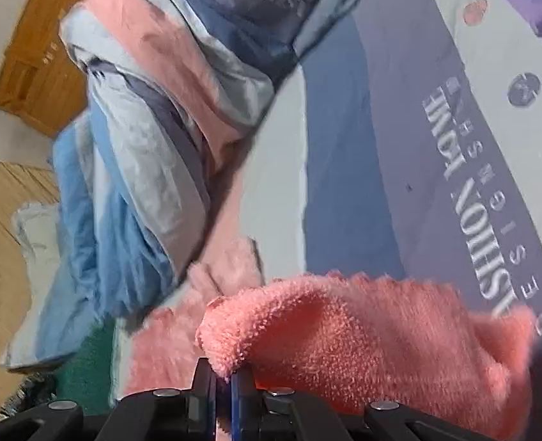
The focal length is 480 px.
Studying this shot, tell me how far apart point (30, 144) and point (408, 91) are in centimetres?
247.0

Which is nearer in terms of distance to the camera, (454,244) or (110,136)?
(454,244)

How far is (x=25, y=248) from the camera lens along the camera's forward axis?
1665mm

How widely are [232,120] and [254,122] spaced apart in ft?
0.138

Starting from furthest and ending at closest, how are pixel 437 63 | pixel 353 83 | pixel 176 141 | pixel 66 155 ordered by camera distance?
pixel 66 155
pixel 176 141
pixel 353 83
pixel 437 63

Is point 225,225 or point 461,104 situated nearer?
point 461,104

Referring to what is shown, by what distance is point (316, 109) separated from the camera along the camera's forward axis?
0.733m

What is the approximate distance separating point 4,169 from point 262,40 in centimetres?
165.7

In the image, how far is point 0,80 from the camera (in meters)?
2.440

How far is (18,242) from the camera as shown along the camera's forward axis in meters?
1.701

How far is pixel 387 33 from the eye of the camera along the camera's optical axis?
638 mm

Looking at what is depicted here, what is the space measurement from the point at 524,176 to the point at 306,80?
487 millimetres

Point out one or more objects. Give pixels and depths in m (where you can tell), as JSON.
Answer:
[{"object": "bed sheet", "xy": [512, 83], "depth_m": 0.424}, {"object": "wooden cabinet", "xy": [59, 25]}, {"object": "rumpled duvet", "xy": [199, 38], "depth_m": 0.793}]

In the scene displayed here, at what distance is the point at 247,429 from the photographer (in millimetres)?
90

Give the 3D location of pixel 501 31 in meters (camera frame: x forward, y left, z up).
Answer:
(0.453, -0.255, 0.209)

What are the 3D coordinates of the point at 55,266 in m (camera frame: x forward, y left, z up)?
(1.551, 0.751, -0.153)

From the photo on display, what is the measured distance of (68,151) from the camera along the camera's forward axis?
0.991 metres

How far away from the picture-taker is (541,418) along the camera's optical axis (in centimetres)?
29.7
